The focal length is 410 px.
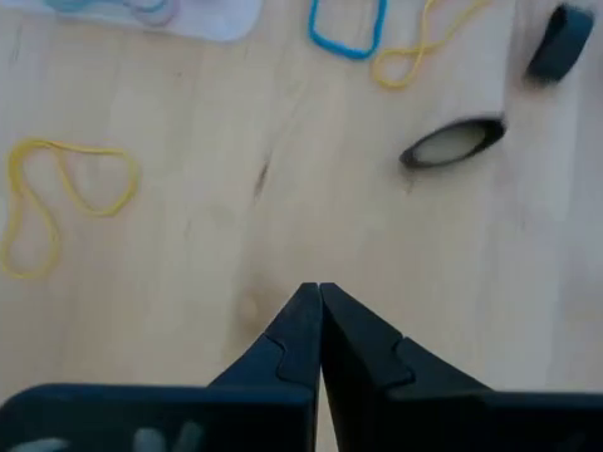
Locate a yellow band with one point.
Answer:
(15, 166)

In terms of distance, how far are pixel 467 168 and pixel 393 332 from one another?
20.3 cm

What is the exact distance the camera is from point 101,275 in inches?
8.87

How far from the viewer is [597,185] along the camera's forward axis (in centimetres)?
26.1

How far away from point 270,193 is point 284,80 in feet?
0.232

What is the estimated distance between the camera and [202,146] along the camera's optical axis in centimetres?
24.0

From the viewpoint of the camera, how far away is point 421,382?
0.059 metres

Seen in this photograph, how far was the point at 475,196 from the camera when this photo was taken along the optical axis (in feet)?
0.829

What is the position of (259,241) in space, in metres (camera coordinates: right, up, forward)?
(-0.025, -0.009, 0.237)

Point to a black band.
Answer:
(452,142)

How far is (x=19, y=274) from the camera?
22.0 centimetres

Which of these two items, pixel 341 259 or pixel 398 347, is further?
pixel 341 259

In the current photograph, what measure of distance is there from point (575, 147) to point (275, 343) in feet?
0.876

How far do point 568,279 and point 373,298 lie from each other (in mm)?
117

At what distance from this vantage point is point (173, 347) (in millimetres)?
224

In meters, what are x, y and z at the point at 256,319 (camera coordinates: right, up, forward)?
(-0.026, -0.054, 0.231)

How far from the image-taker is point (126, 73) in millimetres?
240

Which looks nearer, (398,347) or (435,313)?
(398,347)
